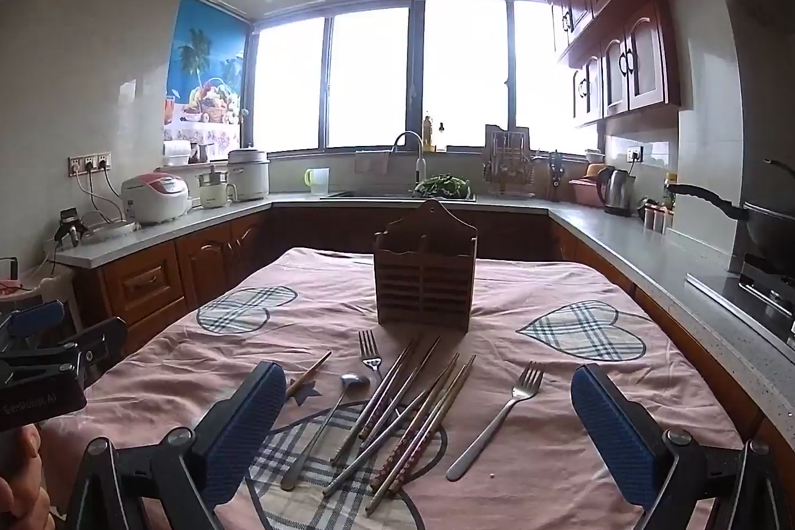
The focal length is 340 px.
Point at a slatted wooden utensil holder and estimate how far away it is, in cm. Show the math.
Pixel: (424, 256)
Opposite edges: (418, 322), (430, 200)
Apparent size = sqrt((430 - 418)**2 + (322 - 200)**2) = 123 px
Actual size ~ 19.1 cm
Depth = focal length * actual size / apparent size = 340 * 19.1 / 123 = 52.8 cm
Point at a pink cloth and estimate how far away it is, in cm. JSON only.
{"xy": [529, 529], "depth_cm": 18.8}
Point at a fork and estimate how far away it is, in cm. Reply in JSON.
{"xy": [529, 381], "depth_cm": 37.3}
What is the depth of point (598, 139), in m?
2.044
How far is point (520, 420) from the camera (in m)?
0.308
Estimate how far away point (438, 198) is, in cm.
170.5
